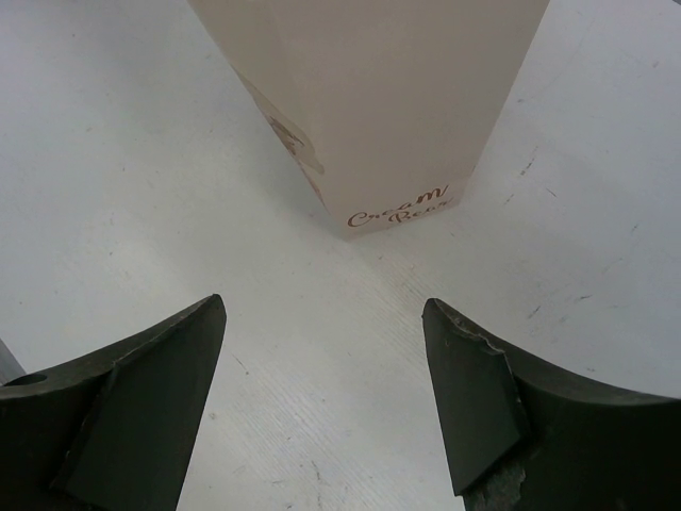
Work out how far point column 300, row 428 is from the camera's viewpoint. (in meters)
Around 0.358 meters.
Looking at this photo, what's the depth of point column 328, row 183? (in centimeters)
I'd estimate 26.7 centimeters.
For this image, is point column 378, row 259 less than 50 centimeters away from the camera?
yes
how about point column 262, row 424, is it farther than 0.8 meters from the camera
no
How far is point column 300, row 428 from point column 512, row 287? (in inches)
Best guess: 8.7 inches.
